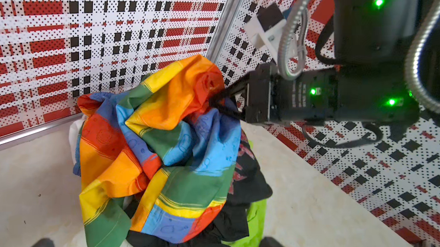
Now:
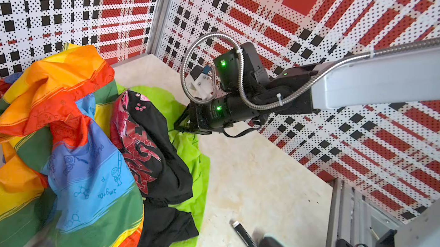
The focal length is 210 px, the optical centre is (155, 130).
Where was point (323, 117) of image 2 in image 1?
[407, 165]
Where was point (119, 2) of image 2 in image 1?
[179, 33]
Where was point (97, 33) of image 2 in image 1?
[156, 61]
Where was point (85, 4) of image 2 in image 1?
[150, 36]
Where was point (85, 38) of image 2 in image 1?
[146, 65]
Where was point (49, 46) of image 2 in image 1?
[114, 71]
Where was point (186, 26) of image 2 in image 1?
[242, 56]
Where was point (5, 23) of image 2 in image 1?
[84, 52]
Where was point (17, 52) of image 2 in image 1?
[89, 76]
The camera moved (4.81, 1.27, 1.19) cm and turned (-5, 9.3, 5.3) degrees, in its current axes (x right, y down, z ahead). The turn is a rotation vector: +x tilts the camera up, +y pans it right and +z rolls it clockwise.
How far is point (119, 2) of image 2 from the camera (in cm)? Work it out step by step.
Match in image 1: (179, 33)
Lens distortion: small, but non-square pixels can throw off triangulation
Estimated depth ≈ 60.5 cm
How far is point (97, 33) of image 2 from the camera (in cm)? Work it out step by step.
Match in image 1: (156, 61)
Lens distortion: small, but non-square pixels can throw off triangulation
Estimated depth ≈ 61.9 cm
